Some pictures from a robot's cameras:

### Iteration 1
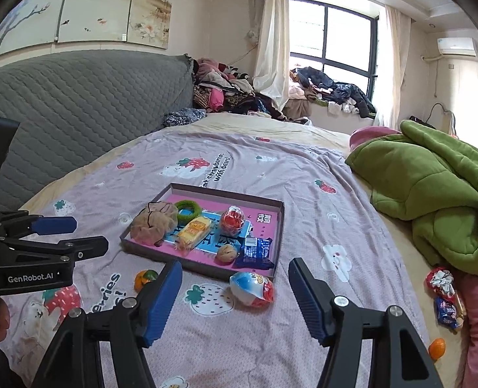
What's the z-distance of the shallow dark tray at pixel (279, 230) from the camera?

The shallow dark tray at pixel (279, 230) is at a depth of 412 millimetres.


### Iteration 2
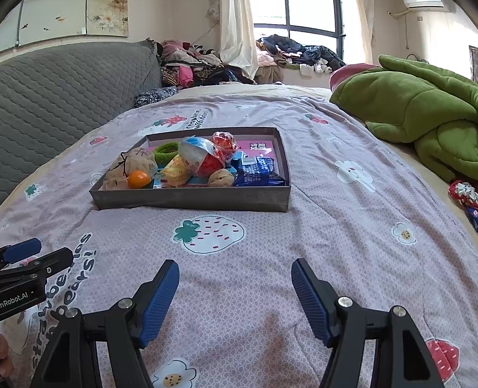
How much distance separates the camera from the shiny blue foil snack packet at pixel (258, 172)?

The shiny blue foil snack packet at pixel (258, 172) is at a depth of 261 millimetres.

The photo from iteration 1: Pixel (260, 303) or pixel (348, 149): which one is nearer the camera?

Pixel (260, 303) and pixel (348, 149) differ in depth, and the closer of them is pixel (260, 303).

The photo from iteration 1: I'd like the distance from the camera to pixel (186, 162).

The z-distance from the camera to pixel (186, 162) is 691 millimetres.

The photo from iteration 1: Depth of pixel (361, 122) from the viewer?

Relative to the camera, pixel (361, 122) sits at a depth of 2356 millimetres.

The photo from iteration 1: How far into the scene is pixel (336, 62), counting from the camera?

The image puts pixel (336, 62) at a depth of 2514 millimetres.

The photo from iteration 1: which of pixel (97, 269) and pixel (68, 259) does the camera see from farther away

Depth comparison of pixel (97, 269) and pixel (68, 259): the farther is pixel (97, 269).

